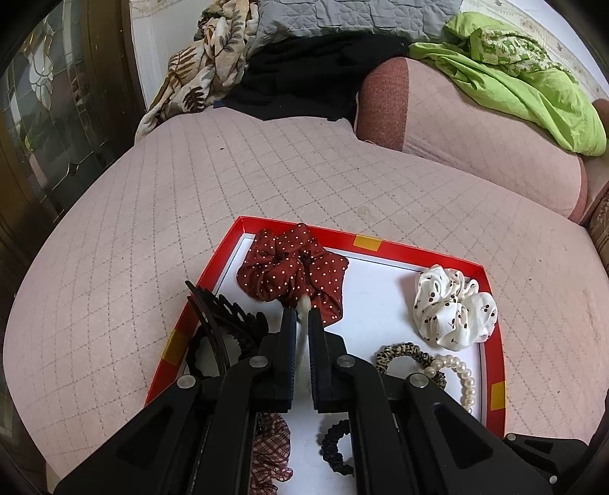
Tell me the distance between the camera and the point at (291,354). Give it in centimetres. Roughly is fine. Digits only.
9
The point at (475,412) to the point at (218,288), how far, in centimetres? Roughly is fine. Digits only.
26
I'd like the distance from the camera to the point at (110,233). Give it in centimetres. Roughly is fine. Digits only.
25
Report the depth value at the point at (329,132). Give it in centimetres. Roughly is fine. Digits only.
42
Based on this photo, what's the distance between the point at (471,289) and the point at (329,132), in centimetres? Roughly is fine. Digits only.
38
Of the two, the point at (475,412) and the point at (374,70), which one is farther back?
point at (374,70)
